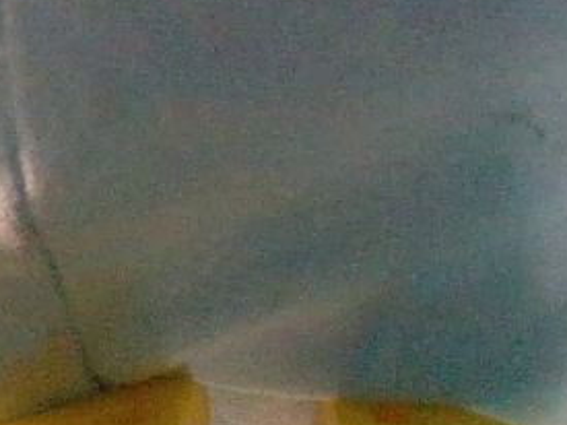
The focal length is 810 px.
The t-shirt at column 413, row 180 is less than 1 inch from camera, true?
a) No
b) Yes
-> a
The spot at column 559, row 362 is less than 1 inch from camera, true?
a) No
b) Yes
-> a
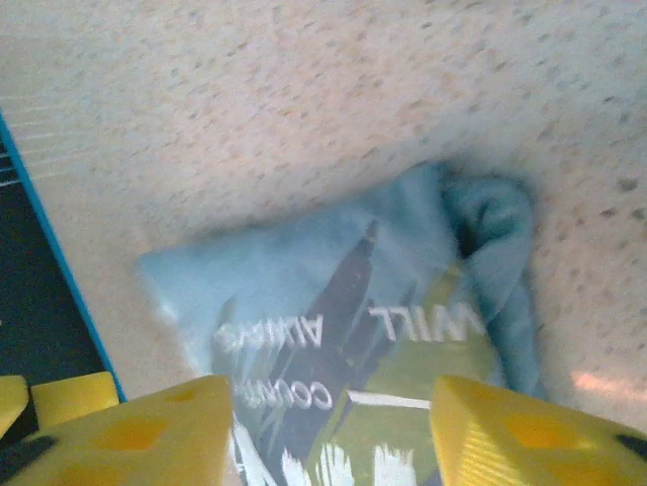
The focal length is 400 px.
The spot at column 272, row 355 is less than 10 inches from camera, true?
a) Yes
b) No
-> a
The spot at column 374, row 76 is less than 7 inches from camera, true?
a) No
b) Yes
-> b
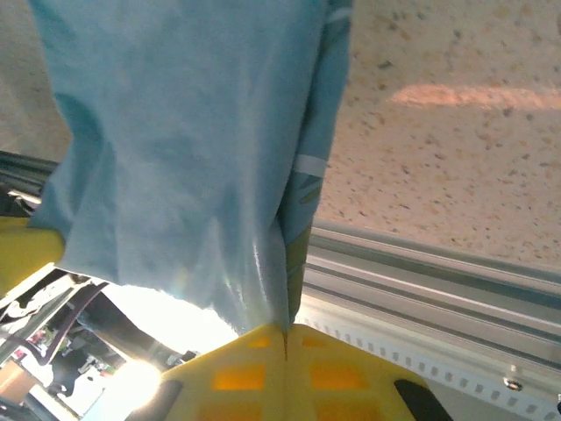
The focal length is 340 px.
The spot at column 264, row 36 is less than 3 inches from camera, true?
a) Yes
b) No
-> b
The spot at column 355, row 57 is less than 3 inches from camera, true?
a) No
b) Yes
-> a
